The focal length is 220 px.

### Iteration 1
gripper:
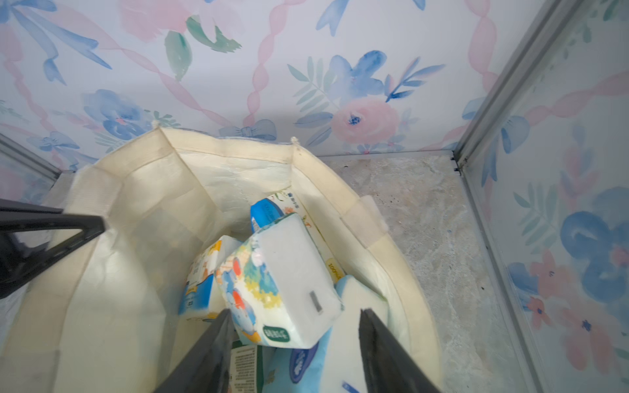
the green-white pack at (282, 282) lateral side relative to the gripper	left

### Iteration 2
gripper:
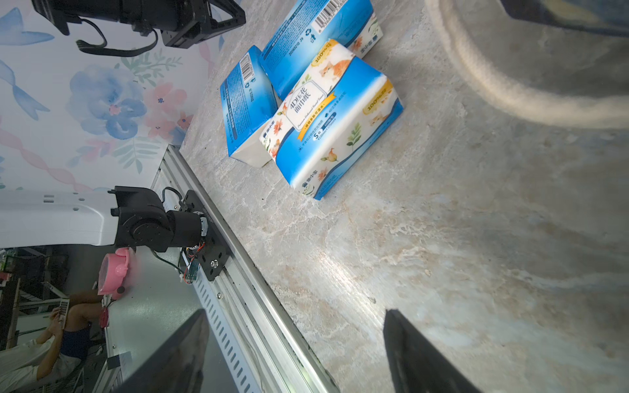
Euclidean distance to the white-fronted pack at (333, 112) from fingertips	18.3 centimetres

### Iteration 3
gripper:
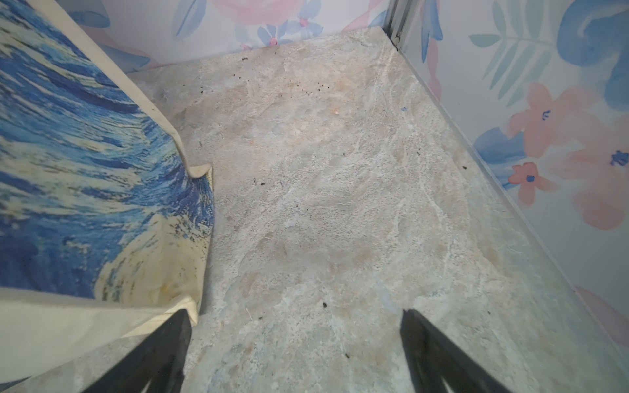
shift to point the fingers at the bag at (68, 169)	left 12.6 centimetres, then up 4.7 centimetres
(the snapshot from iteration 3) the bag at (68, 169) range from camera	11.8 centimetres
